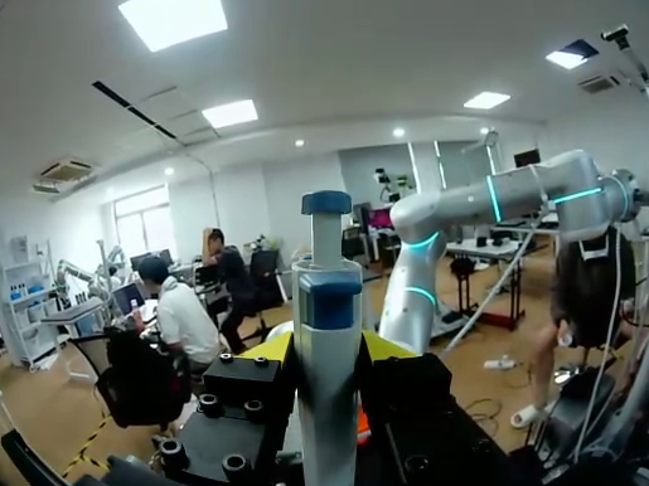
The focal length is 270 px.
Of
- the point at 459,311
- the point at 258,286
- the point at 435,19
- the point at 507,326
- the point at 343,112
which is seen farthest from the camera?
the point at 343,112

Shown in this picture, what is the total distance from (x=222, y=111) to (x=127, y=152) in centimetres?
161.2

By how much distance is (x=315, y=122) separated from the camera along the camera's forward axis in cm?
360.9

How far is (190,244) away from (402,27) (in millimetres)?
5009

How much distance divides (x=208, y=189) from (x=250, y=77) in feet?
10.764

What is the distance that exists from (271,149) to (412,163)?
3.217 metres

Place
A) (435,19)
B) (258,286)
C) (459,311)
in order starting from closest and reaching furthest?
(435,19), (459,311), (258,286)

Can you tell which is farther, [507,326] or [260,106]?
[260,106]

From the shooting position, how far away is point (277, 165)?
201.64 inches

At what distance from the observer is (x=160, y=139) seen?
279.9cm

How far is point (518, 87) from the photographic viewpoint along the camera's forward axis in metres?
2.554

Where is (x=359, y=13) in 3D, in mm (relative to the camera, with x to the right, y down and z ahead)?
(252, -1635, 1369)

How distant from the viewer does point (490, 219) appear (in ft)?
1.593

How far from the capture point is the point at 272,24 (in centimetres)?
137.8

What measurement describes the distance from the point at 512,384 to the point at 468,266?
2669 millimetres

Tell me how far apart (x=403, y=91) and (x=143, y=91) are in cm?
296.0

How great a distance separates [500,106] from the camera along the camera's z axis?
3425mm

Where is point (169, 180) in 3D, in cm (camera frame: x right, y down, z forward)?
(-309.1, -121.7, 458.7)

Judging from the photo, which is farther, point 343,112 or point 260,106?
point 343,112

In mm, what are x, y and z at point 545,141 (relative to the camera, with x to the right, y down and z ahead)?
(5783, -2588, 4838)

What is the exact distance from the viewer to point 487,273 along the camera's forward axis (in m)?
3.541

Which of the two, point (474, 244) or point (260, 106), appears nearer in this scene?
point (474, 244)

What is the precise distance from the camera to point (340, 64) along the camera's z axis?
2.148 m
